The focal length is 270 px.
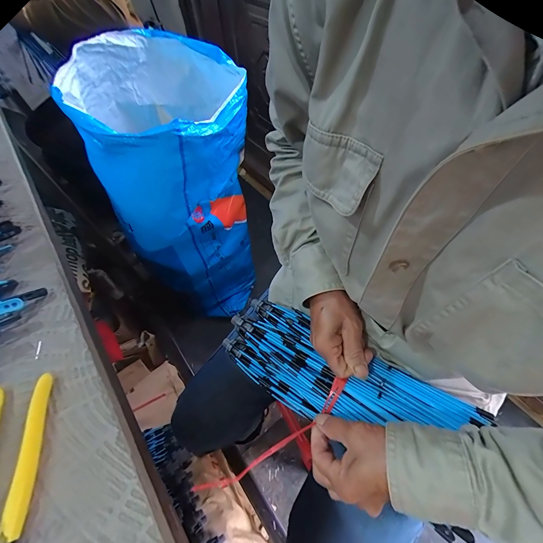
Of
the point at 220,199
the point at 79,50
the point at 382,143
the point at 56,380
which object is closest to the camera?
the point at 382,143

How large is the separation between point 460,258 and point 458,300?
0.094ft

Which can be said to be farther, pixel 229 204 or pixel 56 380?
pixel 229 204

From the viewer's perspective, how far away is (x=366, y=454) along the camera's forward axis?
23.6cm

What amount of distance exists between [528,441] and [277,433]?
2.560 feet

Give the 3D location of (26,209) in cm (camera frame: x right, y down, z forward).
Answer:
(-32.6, -8.3, 36.0)

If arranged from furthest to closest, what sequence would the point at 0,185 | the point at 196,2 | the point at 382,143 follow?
the point at 196,2
the point at 0,185
the point at 382,143

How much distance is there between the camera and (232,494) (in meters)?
0.683

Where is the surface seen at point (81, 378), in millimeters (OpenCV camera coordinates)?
(-167, 93, 237)

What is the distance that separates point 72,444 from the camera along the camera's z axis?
20.9 centimetres

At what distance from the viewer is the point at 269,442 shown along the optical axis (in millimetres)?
847

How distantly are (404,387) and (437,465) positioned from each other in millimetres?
110

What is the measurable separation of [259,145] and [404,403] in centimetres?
137.9

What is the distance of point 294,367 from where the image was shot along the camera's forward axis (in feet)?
1.096

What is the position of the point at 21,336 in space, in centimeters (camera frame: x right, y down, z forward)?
(-24.2, 6.3, 26.1)

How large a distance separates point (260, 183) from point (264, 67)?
0.552m

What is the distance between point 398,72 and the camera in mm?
147

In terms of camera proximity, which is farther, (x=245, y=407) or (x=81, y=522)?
(x=245, y=407)

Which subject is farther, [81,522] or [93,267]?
[93,267]

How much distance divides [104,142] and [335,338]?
0.468m

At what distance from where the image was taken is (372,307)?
0.794 ft

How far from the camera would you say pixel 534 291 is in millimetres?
135

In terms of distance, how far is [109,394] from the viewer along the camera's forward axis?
0.756 feet
